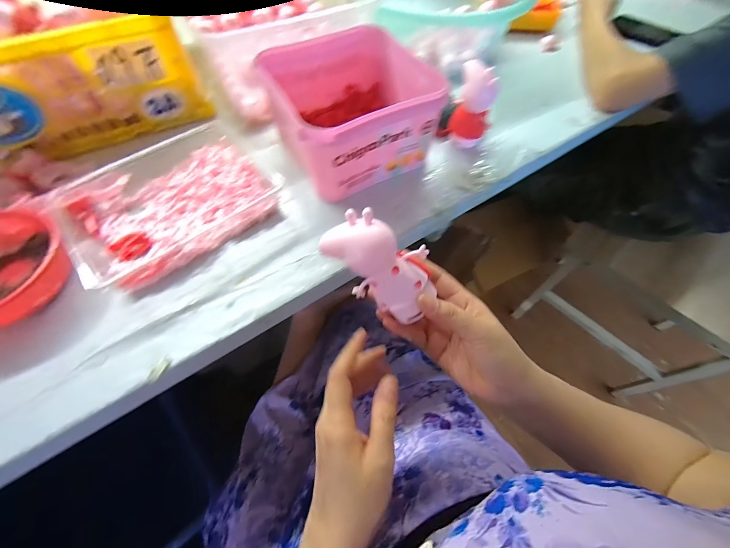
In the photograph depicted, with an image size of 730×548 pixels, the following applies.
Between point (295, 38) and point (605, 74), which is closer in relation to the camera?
point (605, 74)

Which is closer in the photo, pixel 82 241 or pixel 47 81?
pixel 82 241

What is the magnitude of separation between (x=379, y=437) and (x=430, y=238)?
0.255 metres

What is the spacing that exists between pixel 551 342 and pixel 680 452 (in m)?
0.890

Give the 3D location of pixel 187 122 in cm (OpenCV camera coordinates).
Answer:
(-28.5, -24.2, 50.7)

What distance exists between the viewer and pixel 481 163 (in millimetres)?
465

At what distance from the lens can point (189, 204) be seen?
40.5cm

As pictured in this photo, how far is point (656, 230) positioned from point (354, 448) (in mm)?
869

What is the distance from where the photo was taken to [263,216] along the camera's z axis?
0.398 meters

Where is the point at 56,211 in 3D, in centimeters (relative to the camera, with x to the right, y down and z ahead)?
(-34.2, -6.9, 35.1)

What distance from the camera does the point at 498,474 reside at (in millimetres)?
337

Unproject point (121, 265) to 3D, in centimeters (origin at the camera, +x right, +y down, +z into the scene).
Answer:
(-27.8, -1.0, 36.0)

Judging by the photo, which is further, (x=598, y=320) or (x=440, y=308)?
(x=598, y=320)

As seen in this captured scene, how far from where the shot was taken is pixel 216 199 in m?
0.403

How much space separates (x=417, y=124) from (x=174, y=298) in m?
0.350

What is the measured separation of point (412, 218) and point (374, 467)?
0.949ft

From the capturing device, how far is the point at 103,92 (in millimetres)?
441

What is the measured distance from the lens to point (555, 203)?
81.5 centimetres

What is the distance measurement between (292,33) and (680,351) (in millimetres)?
1412

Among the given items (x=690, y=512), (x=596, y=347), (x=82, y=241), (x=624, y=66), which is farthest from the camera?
(x=596, y=347)

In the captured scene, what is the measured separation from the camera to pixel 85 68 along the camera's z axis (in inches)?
16.14

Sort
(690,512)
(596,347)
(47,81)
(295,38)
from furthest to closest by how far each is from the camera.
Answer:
(596,347), (295,38), (47,81), (690,512)

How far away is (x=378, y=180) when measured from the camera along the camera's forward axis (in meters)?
0.434
